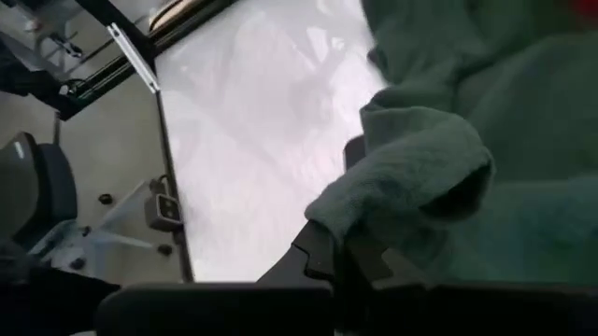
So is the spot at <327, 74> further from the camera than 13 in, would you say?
Yes
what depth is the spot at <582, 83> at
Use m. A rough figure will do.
Roughly 0.29 m
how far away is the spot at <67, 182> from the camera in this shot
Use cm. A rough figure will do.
Roughly 126 cm
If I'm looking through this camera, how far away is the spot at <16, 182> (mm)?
Roughly 1198 mm
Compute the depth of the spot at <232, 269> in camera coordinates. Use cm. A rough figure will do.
Roughly 41 cm
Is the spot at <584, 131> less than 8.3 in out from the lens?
No
